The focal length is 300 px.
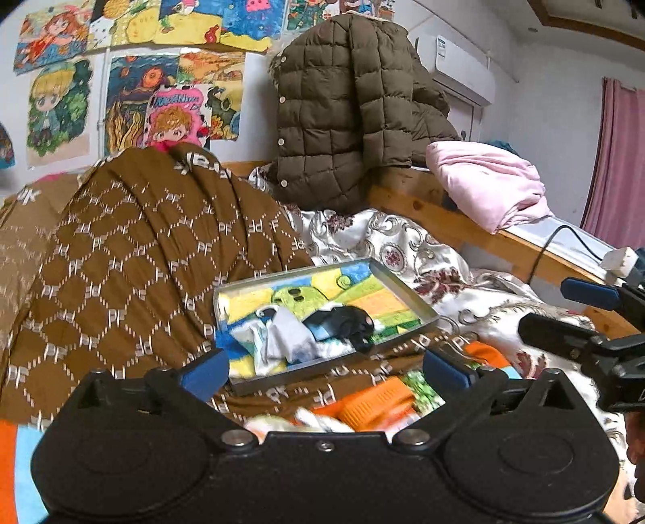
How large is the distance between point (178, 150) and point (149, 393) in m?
0.814

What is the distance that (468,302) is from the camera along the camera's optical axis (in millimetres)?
522

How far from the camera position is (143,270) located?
1.576 feet

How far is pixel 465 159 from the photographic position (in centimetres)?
62.9

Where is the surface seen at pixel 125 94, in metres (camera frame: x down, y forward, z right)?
(-0.640, 0.726, -0.699)

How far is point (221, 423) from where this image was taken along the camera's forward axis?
6.4cm

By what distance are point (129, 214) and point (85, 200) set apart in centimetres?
15.6

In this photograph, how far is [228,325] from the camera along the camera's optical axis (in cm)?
53.4

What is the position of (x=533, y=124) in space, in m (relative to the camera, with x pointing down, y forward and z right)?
(-1.506, 2.143, 2.013)

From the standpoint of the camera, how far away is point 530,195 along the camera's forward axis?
635mm

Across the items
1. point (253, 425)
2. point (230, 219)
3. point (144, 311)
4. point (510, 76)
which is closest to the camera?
point (253, 425)

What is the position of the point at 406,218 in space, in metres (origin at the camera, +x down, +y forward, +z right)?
(-0.155, 0.744, 0.204)

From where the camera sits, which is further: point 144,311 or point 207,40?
point 207,40

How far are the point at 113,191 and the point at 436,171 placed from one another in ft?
2.542

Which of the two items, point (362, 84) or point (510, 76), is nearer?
point (362, 84)

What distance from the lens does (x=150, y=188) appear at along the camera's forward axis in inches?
23.62

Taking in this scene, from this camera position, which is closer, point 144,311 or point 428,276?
point 144,311

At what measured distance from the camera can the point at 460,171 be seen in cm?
61.9

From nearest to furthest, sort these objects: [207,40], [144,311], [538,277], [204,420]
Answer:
[204,420], [144,311], [538,277], [207,40]

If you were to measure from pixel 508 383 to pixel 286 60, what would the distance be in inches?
40.61

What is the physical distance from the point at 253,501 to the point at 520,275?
67.2cm

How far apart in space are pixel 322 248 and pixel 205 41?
91.5 centimetres

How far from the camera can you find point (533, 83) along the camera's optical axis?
6.470 feet
